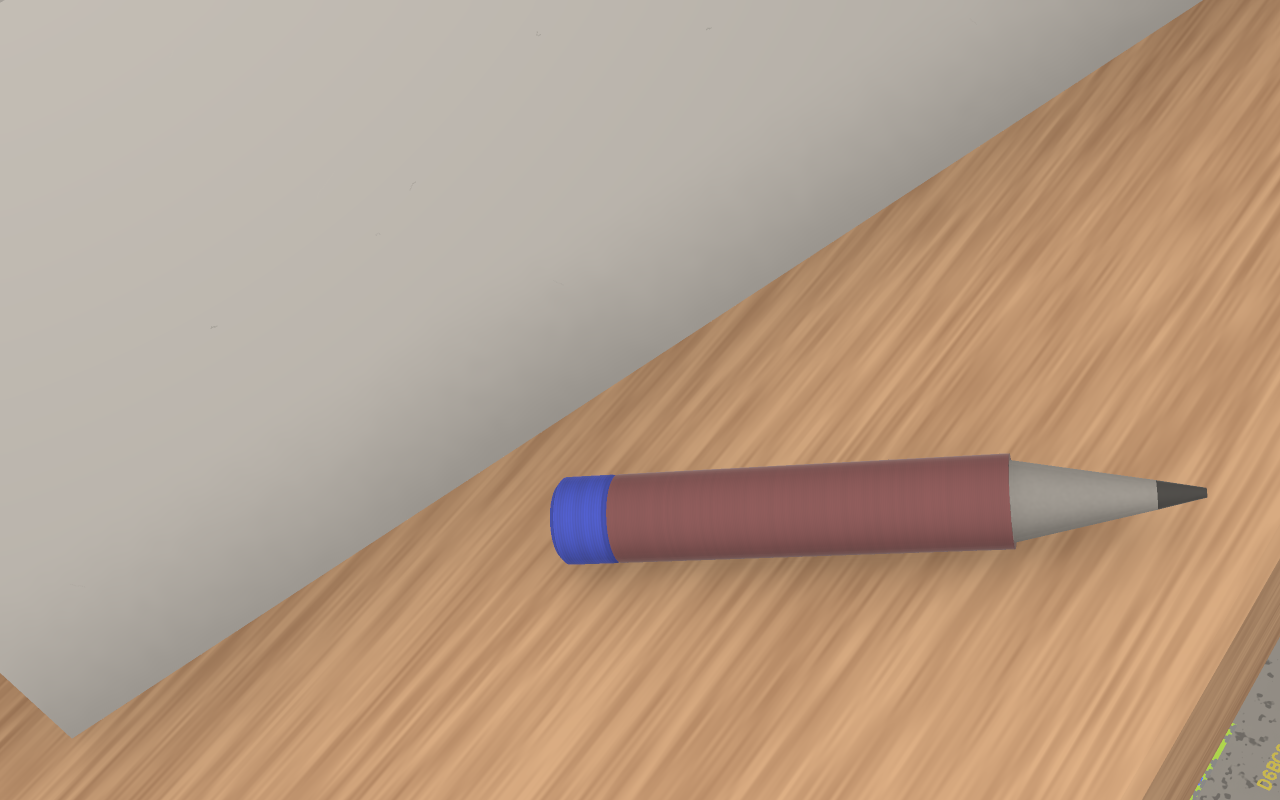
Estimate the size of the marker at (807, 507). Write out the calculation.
Actual size ≈ 10.5 cm
Endpoints: (550, 517), (1206, 494)
Size in pixels = √((1206 - 550)² + (517 - 494)²) = 656 px
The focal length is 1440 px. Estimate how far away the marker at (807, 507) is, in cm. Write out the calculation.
Depth = focal length × actual size / size in pixels = 1440 × 10.5 / 656 = 23.0 cm
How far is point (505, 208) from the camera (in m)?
0.247
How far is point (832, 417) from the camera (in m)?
0.262
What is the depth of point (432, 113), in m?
0.230
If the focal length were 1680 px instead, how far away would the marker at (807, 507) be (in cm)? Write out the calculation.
Depth = focal length × actual size / size in pixels = 1680 × 10.5 / 656 = 26.9 cm
